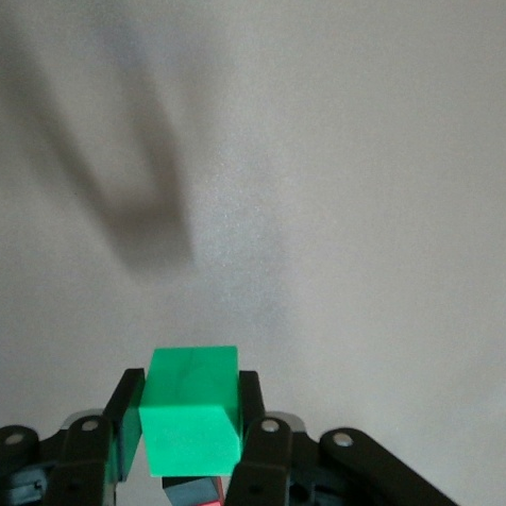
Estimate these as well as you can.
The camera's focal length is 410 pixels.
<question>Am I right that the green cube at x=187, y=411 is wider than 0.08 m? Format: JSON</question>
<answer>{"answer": false}</answer>
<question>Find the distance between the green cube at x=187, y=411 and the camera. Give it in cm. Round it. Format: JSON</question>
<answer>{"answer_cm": 13}</answer>
